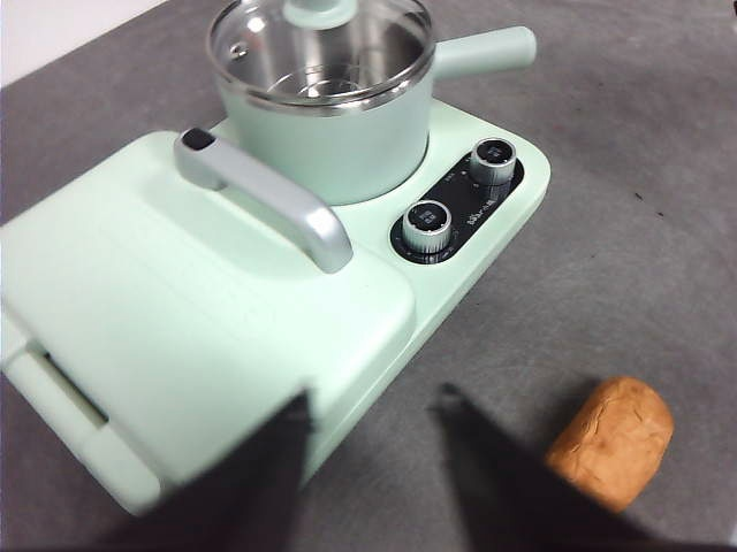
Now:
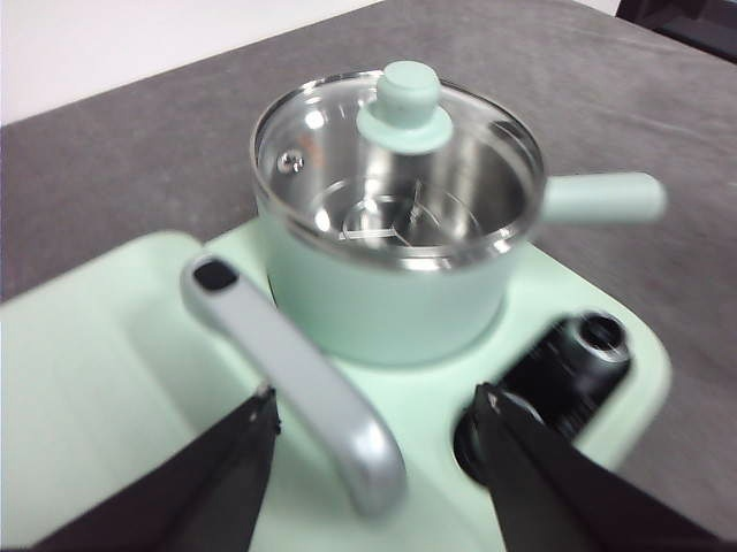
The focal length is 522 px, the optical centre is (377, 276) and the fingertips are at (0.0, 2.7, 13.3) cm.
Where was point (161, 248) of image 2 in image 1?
[155, 140]
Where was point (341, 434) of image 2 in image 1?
[299, 214]
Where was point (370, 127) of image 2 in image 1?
[294, 15]
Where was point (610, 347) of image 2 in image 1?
[504, 161]
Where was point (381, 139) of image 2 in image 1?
[304, 22]
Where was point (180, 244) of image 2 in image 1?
[168, 135]
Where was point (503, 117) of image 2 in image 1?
out of view
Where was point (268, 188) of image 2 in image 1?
[227, 71]
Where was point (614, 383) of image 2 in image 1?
[509, 187]
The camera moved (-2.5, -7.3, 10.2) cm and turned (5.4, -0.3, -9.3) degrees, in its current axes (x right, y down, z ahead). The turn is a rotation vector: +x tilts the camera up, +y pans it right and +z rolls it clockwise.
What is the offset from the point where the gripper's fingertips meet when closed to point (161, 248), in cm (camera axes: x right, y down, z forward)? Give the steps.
Match in image 1: (155, 140)
Lens distortion: small
Corrected for the turn = (155, 140) rotated by (-5.4, 0.3, 9.3) degrees = (184, 159)
Disparity in y = 159 - 248 = -89 px
Pixels from centre = 159 - 276 = -117 px
Depth = (focal length · move down - pixels from centre · move ahead) / disparity = (522 · (-7.3) - (-117) · 10.2) / (-89) = (-3810.6 - (-1193.4)) / (-89) = -2617.2 / (-89) = 29.4 cm
Right of the camera = (x - centre x) · depth / focal length = (161 - 377) · 29.4 / 522 = -12.2 cm
Down from the camera = (y - centre y) · depth / focal length = (248 - 276) · 29.4 / 522 = -1.6 cm
Offset = (right, down, depth) - fingertips = (-12.2, -1.6, 29.4) - (0.0, 2.7, 13.3) = (-12.2, -4.3, 16.1) cm
Between the fingers? no
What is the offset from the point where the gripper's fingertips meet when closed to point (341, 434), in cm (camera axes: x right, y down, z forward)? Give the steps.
Match in image 1: (299, 214)
Lens distortion: small
Corrected for the turn = (299, 214) rotated by (-5.4, 0.3, 9.3) degrees = (309, 252)
Disparity in y = 252 - 434 = -182 px
Pixels from centre = 252 - 276 = -24 px
Depth = (focal length · move down - pixels from centre · move ahead) / disparity = (522 · (-7.3) - (-24) · 10.2) / (-182) = (-3810.6 - (-244.8)) / (-182) = -3565.8 / (-182) = 19.6 cm
Right of the camera = (x - centre x) · depth / focal length = (341 - 377) · 19.6 / 522 = -1.4 cm
Down from the camera = (y - centre y) · depth / focal length = (434 - 276) · 19.6 / 522 = 5.9 cm
Offset = (right, down, depth) - fingertips = (-1.4, 5.9, 19.6) - (0.0, 2.7, 13.3) = (-1.4, 3.2, 6.3) cm
Between the fingers? no
